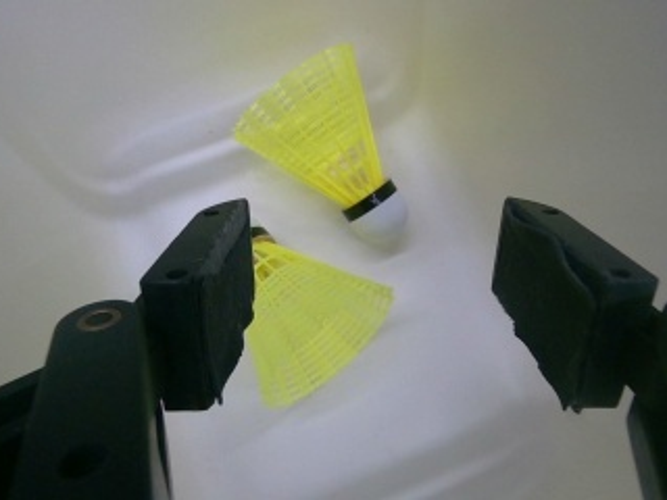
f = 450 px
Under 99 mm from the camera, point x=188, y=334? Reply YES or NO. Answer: YES.
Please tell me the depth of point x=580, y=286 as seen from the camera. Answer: ~77 mm.
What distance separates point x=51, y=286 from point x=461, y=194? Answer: ~201 mm.
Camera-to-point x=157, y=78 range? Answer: ~198 mm.
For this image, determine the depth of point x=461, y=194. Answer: ~217 mm.
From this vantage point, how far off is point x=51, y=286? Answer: ~215 mm.
